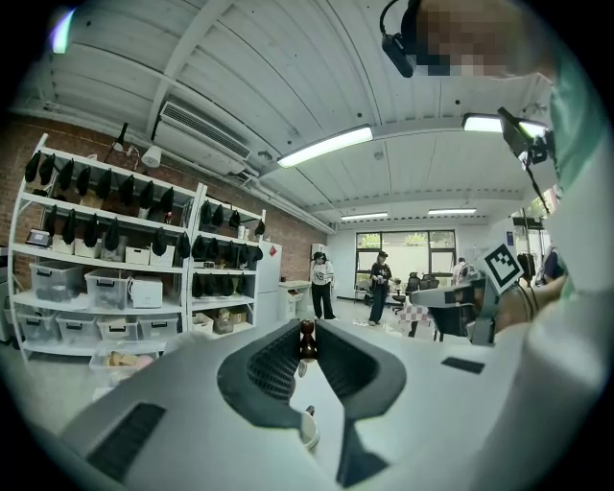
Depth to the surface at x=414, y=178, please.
~7.9 feet

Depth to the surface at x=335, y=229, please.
~20.4 feet

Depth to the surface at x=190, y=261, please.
~4.7 feet

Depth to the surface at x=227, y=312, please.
~6.7 feet

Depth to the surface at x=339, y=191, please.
~11.4 feet

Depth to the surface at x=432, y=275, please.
~10.1 feet

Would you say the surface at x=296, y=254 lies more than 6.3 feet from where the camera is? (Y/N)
Y

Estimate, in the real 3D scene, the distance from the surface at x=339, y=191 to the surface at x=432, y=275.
~10.9 feet

